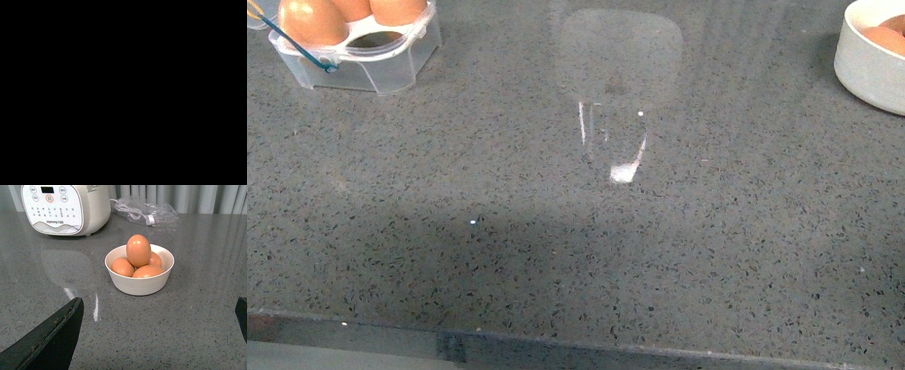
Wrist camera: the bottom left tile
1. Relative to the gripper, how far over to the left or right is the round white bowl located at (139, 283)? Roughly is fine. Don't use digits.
Left by ten millimetres
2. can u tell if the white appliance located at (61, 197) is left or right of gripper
Left
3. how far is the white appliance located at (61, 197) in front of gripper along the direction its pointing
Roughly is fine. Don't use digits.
Three hundred seventy-four millimetres
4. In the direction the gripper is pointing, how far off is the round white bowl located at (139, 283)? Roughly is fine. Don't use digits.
One hundred fifty-four millimetres
